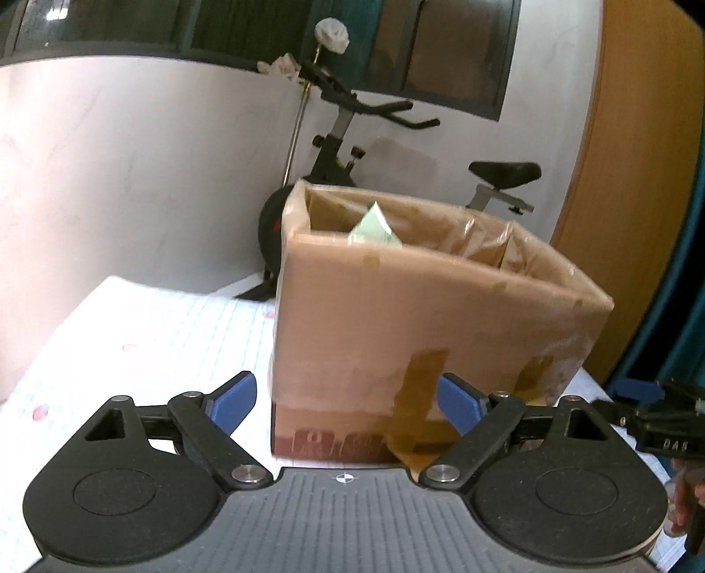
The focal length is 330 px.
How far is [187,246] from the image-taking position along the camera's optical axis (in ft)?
3.765

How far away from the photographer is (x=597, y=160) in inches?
19.64

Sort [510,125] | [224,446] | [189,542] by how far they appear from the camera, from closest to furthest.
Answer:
[189,542]
[224,446]
[510,125]

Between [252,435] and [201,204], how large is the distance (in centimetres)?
106.5

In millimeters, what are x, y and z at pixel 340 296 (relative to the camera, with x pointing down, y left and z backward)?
(0, 3, -191)

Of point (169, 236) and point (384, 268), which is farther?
point (169, 236)

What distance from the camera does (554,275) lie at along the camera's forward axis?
304 millimetres

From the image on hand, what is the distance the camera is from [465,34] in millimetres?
1002

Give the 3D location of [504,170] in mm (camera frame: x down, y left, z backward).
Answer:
(-368, -466, -836)

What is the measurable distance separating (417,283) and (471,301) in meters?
0.040

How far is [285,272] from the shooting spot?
18.5 cm

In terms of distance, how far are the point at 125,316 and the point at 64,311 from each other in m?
0.631

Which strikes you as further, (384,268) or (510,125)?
(510,125)

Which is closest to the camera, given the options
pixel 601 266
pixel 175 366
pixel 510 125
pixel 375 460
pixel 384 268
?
pixel 384 268

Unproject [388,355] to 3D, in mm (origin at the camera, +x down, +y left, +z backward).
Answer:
(40, -29, -216)

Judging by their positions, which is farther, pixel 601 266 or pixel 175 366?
pixel 601 266

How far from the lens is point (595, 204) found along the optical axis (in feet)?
1.742

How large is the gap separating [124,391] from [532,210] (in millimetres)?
1064

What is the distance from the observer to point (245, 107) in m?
1.114

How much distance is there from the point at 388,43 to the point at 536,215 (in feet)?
3.467

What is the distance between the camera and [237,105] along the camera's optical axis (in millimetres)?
1075

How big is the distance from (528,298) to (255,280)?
4.707 ft

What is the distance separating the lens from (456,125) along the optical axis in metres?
1.111
